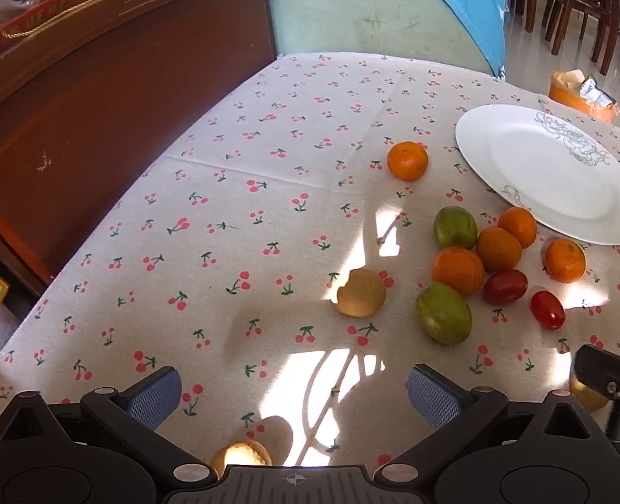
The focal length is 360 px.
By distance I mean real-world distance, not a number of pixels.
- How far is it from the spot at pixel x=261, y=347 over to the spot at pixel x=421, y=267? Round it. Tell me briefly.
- 4 inches or so.
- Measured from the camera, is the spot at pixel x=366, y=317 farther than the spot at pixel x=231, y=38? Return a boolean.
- False
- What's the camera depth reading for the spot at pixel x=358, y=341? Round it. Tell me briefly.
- 8 inches from the camera.
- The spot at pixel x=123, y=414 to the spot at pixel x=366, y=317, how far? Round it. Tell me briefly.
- ~6 inches
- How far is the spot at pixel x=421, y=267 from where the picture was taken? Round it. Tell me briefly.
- About 9 inches.
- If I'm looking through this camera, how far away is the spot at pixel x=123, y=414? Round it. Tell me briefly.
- It's 3 inches away.
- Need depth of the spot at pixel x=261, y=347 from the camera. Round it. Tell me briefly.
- I'd say 8 inches.
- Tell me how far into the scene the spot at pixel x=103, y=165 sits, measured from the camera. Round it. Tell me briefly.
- 11 inches or so.
